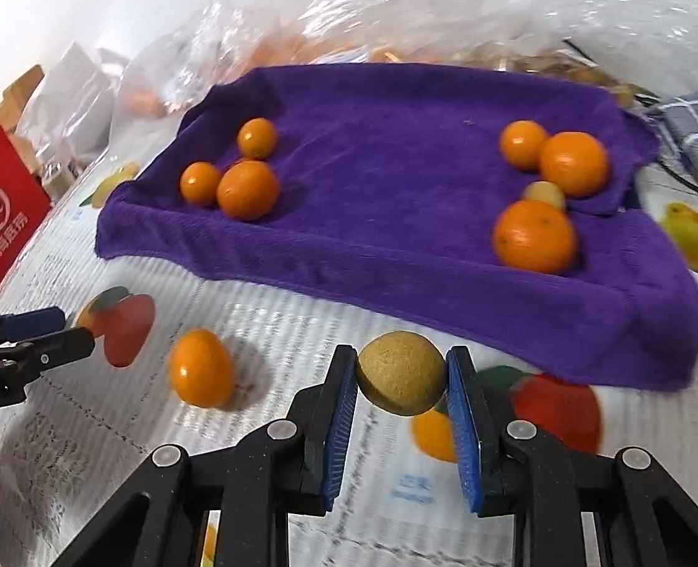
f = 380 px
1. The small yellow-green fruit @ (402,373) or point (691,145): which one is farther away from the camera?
Point (691,145).
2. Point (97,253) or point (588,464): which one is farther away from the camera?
Point (97,253).
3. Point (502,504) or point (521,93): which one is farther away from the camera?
Point (521,93).
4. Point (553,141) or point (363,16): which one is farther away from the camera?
Point (363,16).
